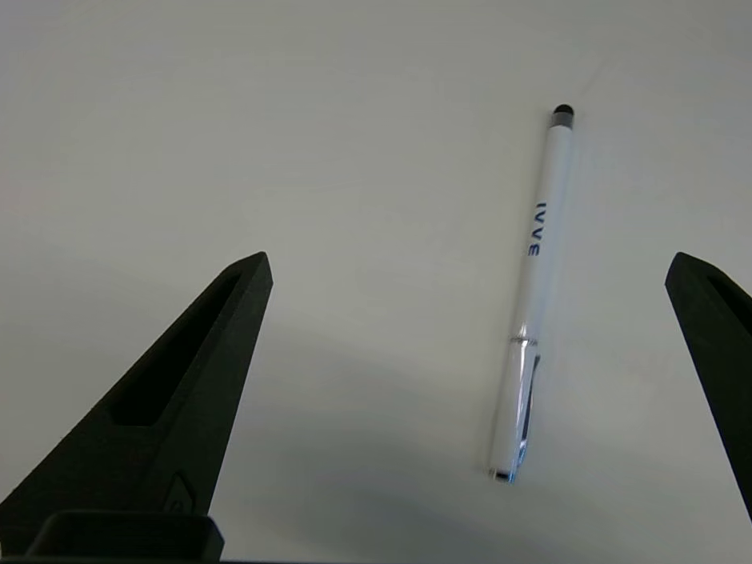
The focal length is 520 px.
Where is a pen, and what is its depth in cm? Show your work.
Position in the image: (538, 280)
Edges: (501, 480), (564, 104)
Size in the image = sqrt((564 - 501)^2 + (480 - 104)^2) = 381 px
Actual size ≈ 18.4 cm
Distance = focal length * actual size / size in the image = 520 * 18.4 / 381 = 25.1 cm
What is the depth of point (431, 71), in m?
0.274
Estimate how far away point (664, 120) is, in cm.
26.1
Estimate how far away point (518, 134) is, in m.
0.264
